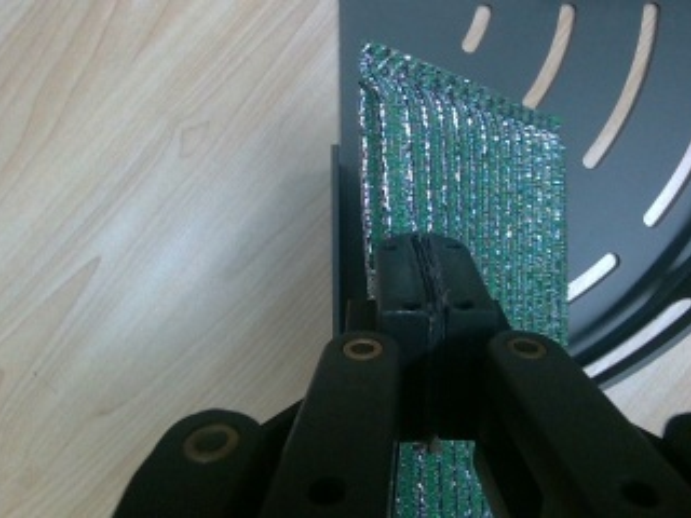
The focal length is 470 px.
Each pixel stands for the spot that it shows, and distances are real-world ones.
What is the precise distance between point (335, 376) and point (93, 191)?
0.214 metres

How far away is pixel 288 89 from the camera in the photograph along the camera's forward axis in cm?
23.1

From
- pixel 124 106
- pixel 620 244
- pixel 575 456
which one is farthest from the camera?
pixel 124 106

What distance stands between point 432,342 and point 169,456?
0.145ft

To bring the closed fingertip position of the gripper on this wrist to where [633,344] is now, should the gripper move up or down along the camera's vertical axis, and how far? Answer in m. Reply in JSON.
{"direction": "down", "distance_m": 0.032}

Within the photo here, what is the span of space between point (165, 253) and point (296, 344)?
0.078m

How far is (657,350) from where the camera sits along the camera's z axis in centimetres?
17.8

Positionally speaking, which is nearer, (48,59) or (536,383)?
(536,383)

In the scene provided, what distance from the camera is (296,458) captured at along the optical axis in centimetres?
5.3

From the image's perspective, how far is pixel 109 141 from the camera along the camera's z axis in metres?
0.237

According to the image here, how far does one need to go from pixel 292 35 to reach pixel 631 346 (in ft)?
0.719

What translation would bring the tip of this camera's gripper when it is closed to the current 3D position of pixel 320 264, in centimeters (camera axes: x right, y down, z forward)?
(-2.8, -0.5, 11.6)

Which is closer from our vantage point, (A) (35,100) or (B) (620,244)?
(B) (620,244)

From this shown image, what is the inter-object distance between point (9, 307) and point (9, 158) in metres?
0.073

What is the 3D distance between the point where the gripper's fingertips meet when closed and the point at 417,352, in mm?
33

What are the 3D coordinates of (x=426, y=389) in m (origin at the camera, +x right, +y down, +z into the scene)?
(0.014, 0.023, 0.082)

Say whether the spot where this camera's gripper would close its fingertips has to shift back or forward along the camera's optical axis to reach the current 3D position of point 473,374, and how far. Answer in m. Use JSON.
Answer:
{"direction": "back", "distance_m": 0.031}

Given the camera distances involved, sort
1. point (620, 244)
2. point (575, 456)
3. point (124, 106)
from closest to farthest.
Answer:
point (575, 456) < point (620, 244) < point (124, 106)

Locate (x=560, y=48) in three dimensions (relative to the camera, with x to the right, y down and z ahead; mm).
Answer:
(105, -102, 221)

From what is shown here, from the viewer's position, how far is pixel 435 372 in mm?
82

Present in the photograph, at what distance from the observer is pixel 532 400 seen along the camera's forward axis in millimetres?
61

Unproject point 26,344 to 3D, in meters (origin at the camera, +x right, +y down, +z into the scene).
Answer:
(-0.155, 0.042, 0.237)

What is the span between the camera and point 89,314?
0.773 feet

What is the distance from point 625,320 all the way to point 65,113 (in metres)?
0.290

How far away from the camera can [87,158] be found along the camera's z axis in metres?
0.237

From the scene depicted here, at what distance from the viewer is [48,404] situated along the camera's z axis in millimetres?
236
